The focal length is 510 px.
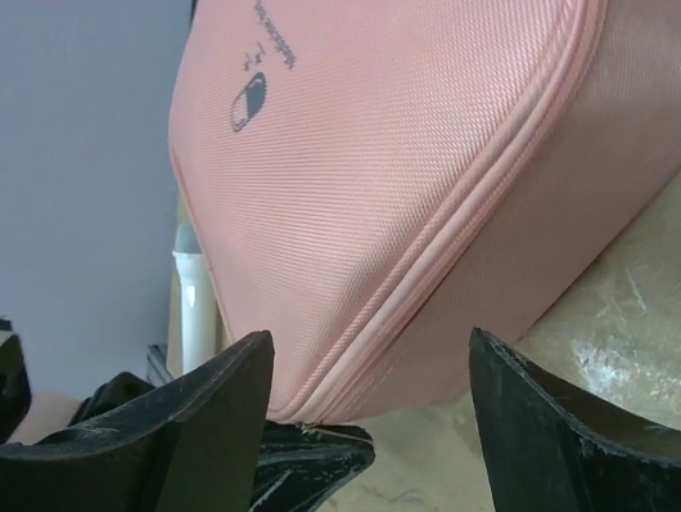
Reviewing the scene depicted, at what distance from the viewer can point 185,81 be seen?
309 mm

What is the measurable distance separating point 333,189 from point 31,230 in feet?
1.898

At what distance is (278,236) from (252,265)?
2.7 centimetres

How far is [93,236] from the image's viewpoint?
26.24 inches

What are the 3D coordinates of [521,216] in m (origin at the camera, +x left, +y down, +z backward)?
(-0.056, -0.012, -0.154)

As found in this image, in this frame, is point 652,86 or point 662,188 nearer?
point 652,86

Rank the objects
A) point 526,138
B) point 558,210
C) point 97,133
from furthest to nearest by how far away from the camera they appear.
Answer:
point 97,133 → point 558,210 → point 526,138

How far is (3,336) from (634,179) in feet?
0.787

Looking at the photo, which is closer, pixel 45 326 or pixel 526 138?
pixel 526 138

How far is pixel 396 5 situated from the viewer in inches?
6.63

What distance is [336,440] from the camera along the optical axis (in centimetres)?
22.6

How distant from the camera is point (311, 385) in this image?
204mm

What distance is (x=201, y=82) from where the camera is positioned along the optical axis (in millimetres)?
289

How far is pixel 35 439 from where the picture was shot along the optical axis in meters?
0.206

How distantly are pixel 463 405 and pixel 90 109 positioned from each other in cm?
58.2

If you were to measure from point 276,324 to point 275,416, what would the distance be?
0.143ft

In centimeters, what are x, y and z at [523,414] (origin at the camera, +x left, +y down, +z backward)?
(-3.4, 3.0, -9.1)

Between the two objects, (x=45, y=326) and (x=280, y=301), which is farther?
(x=45, y=326)

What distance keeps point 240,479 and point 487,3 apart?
0.139m

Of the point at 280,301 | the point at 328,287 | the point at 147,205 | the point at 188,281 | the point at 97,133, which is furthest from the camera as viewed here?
the point at 147,205

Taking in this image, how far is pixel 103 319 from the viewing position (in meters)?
0.696

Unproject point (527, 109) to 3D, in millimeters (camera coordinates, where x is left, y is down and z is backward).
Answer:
(-49, -38, -130)

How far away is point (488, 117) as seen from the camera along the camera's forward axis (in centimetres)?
13.7
